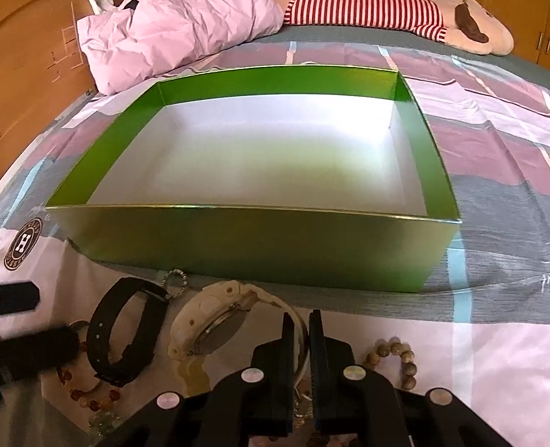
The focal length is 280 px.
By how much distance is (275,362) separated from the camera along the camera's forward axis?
0.08 m

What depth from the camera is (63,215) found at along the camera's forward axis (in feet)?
0.53

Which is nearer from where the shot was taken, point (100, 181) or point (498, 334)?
point (498, 334)

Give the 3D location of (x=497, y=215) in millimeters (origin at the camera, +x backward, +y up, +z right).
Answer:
(-191, 12, 196)

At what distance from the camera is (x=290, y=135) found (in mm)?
290

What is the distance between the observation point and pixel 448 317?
145 mm

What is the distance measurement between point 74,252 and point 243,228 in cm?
19.4

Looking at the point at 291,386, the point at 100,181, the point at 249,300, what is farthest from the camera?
the point at 100,181

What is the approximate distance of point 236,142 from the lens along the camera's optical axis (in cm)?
29.4

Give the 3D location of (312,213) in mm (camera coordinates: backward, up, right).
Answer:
(-122, 4, 16)

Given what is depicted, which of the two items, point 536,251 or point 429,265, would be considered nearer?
point 429,265

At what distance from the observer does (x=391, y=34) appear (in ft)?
2.19

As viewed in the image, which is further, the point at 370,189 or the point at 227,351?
the point at 370,189

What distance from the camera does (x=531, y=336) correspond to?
0.12 metres

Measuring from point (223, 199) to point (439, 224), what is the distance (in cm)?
17.5

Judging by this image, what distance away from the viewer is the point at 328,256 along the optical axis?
5.71 inches

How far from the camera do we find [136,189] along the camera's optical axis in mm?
267

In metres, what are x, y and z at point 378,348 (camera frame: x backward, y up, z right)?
(-0.142, -0.072, 0.059)

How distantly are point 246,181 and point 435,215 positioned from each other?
0.16m

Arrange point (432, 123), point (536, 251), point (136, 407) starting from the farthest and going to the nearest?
point (432, 123) > point (536, 251) > point (136, 407)

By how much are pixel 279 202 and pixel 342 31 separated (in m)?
0.74

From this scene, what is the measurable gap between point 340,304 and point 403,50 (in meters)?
0.60

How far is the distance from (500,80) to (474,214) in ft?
1.73
